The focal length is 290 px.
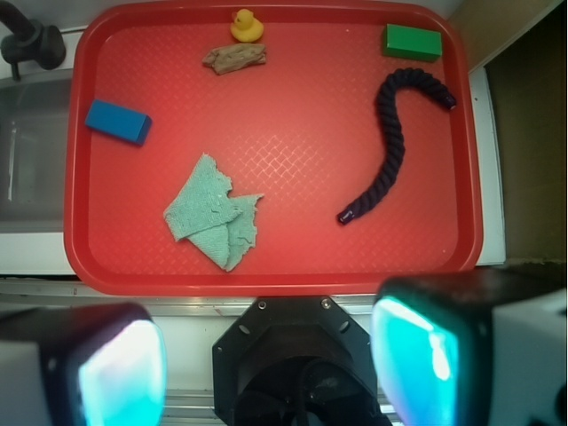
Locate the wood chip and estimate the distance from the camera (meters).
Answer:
[234, 59], 0.298 meters

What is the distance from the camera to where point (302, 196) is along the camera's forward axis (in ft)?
0.97

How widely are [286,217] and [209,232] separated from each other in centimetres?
7.7

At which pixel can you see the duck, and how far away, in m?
(247, 26), 0.292 m

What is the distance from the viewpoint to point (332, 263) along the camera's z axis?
11.52 inches

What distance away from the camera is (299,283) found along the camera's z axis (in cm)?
27.9

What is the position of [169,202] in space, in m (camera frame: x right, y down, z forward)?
(-0.100, -0.015, 0.293)

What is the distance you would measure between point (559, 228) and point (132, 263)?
408 mm

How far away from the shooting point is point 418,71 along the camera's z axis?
0.30m

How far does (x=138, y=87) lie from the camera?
0.30 metres

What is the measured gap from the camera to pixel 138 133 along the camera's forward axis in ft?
0.94

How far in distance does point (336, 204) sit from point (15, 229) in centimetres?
33.9

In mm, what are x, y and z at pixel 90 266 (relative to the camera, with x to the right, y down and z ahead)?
(-175, 48, 278)

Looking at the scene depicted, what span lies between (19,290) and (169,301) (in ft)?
0.54

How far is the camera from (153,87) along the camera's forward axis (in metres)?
0.30

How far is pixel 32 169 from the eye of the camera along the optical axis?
0.967 feet
